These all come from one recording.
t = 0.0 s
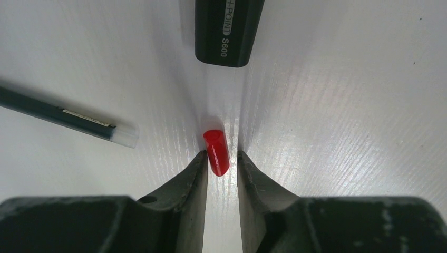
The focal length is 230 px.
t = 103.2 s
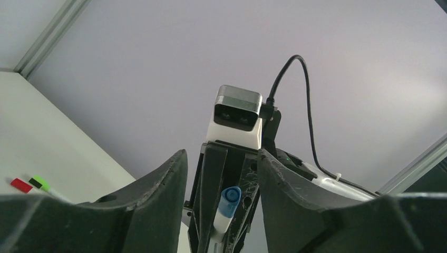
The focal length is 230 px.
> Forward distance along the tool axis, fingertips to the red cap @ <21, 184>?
9 centimetres
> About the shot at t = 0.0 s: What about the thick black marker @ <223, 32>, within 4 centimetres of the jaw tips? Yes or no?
No
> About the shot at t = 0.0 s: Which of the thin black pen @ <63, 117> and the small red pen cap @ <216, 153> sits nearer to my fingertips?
The small red pen cap
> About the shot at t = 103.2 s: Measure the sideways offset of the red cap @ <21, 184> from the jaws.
35 centimetres left
